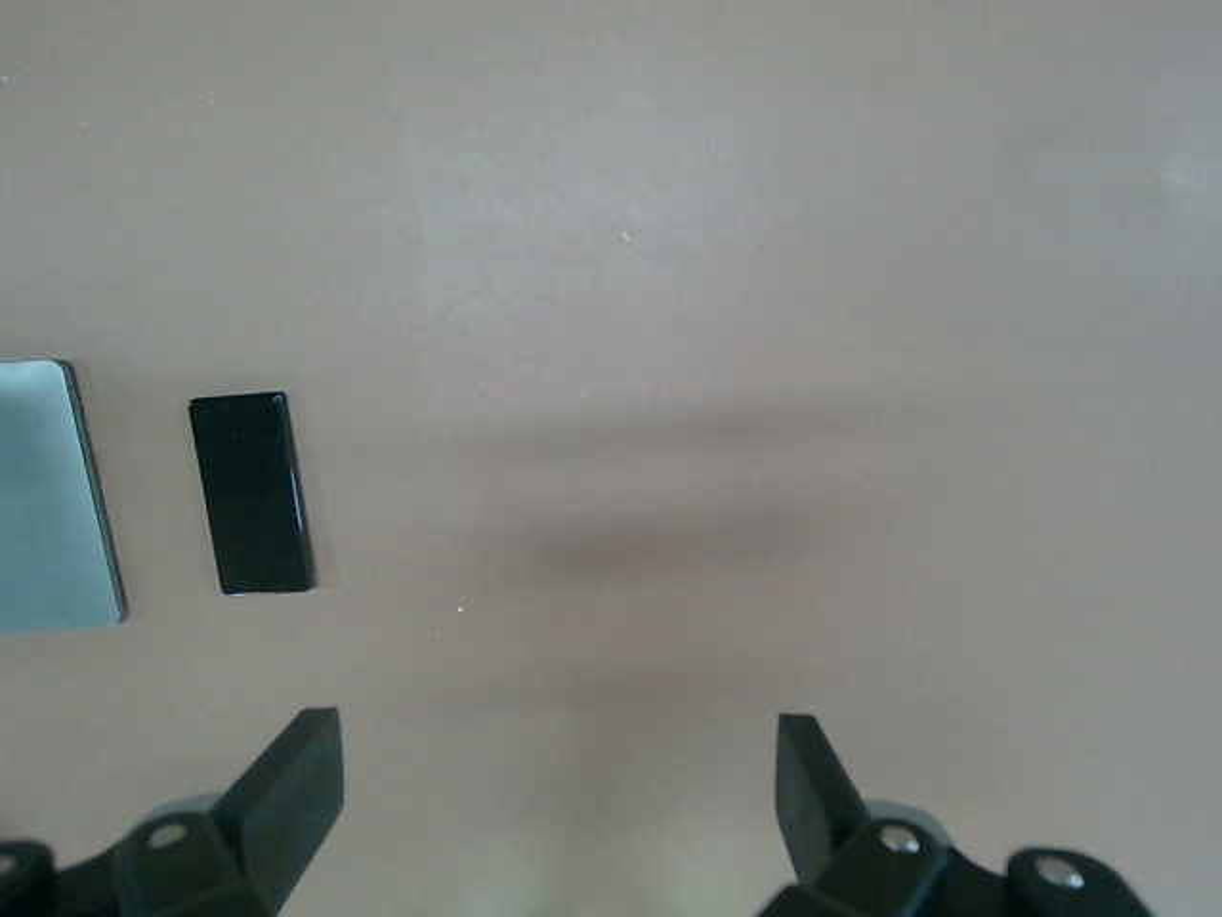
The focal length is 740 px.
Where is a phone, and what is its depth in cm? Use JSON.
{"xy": [243, 434], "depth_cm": 55.7}
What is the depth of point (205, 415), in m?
0.55
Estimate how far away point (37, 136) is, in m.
0.52
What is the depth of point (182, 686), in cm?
60.4
